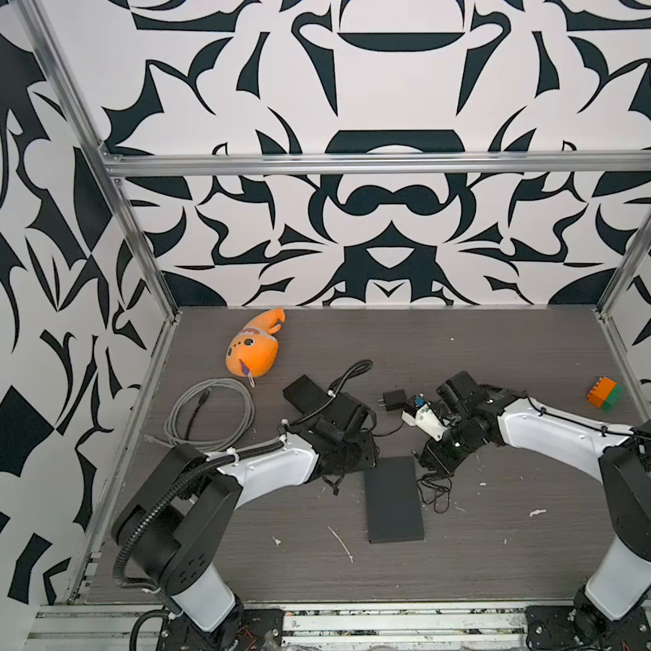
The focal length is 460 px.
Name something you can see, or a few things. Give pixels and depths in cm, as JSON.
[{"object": "loose black cable", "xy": [206, 391], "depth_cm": 105.2}, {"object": "grey ethernet cable", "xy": [212, 414], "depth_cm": 102.7}, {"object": "orange plush toy", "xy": [252, 354], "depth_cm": 103.5}]
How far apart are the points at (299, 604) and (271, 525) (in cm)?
15.1
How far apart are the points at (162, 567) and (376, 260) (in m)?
0.888
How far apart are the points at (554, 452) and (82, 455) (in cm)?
87.0
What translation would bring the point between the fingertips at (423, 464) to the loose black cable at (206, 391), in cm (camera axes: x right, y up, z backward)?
-48.1, 13.3, -14.0
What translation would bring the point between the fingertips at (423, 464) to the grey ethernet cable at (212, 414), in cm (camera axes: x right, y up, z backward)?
-45.8, 8.4, -11.4
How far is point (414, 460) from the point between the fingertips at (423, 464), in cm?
2.0
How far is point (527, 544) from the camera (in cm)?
85.5
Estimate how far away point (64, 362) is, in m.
0.865
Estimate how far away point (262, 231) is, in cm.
110.9
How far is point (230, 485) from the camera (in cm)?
47.8
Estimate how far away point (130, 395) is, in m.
1.111
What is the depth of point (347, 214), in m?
1.080
